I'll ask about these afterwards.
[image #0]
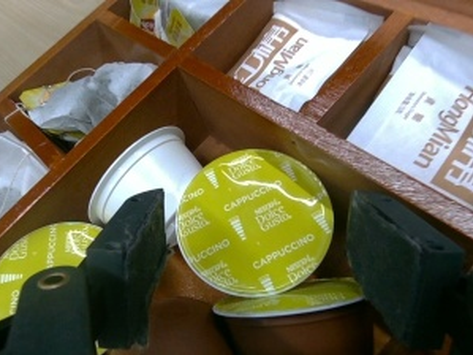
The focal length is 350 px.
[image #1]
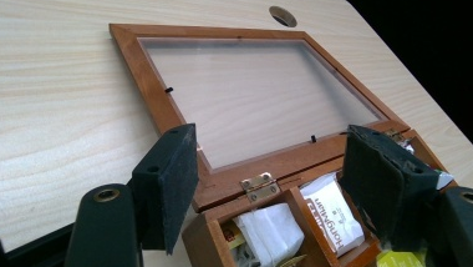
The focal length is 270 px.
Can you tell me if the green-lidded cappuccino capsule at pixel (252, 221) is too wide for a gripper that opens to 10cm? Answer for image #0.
no
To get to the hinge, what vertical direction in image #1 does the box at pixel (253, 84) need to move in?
down
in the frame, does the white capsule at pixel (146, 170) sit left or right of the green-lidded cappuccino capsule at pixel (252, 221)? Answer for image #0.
left
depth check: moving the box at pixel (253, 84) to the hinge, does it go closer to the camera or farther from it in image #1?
closer
